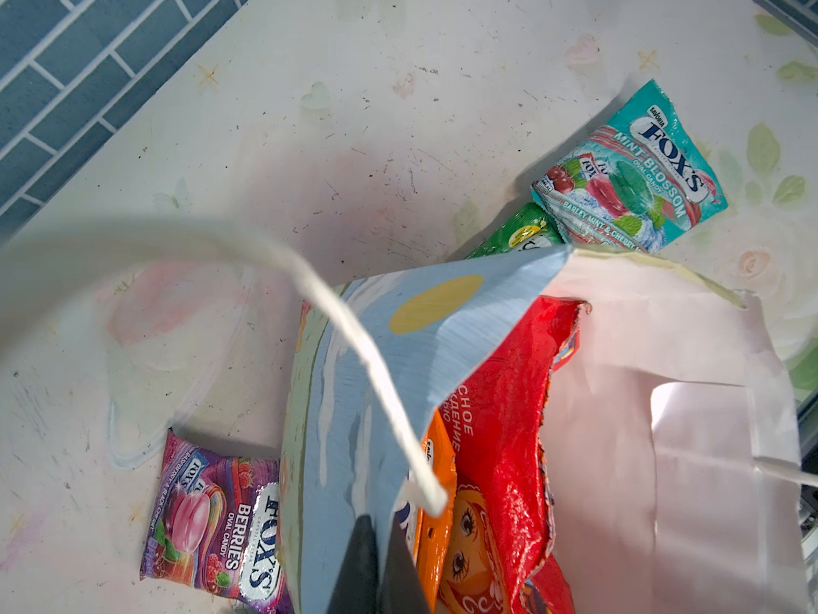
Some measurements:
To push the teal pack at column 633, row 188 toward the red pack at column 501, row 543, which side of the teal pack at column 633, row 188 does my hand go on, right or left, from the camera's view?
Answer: Right.
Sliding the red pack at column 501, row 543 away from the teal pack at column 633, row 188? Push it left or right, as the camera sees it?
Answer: Left.
